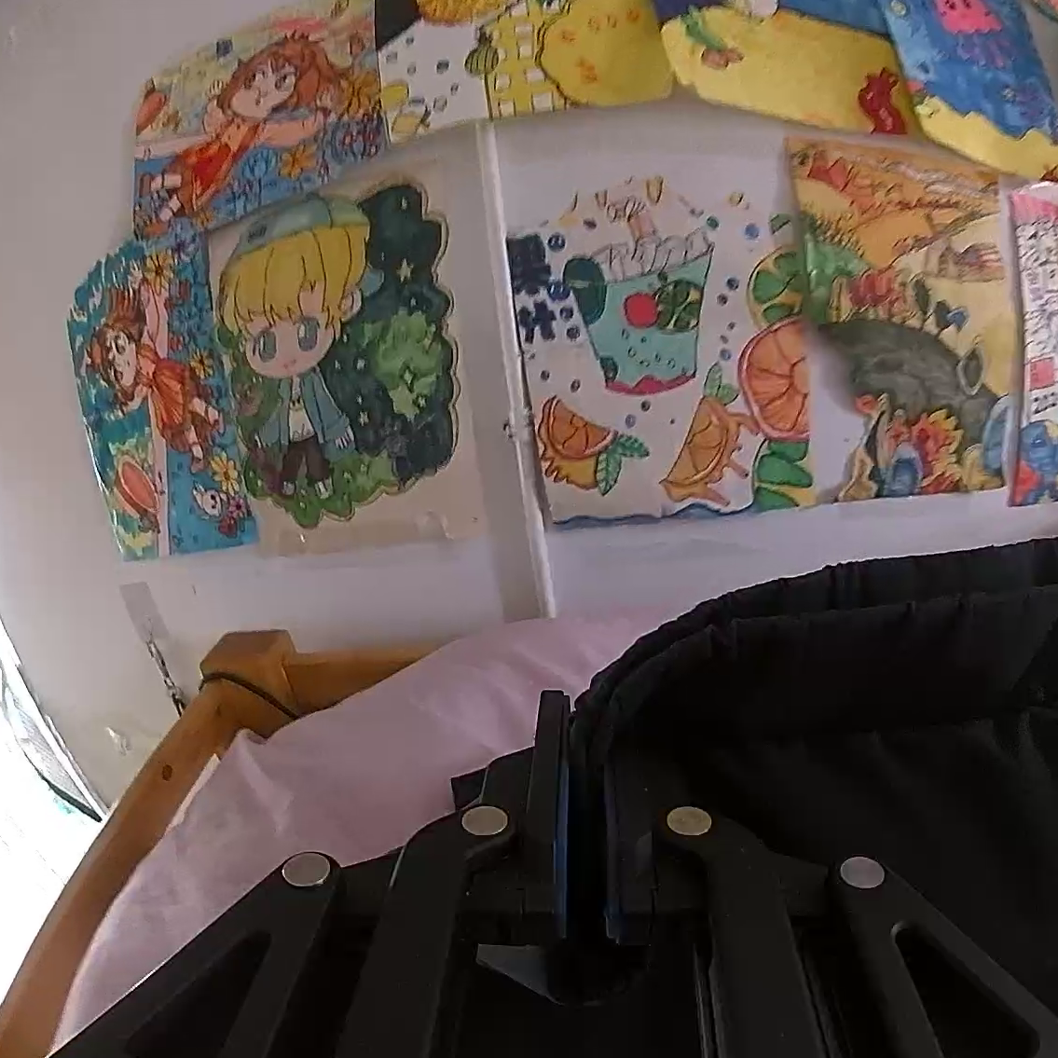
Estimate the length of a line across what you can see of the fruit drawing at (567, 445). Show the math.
Actual size: about 7.9 cm
Edges: (537, 430), (619, 472)
Size in pixels = sqrt((619 - 537)^2 + (472 - 430)^2) = 92 px
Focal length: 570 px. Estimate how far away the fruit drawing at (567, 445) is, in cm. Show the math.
Depth = focal length * actual size / size in pixels = 570 * 7.9 / 92 = 48.9 cm
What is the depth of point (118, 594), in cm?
56.5
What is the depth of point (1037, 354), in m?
0.43
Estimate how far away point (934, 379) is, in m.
0.46
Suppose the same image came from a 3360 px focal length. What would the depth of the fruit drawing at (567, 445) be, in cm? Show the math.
Depth = focal length * actual size / size in pixels = 3360 * 7.9 / 92 = 288.5 cm
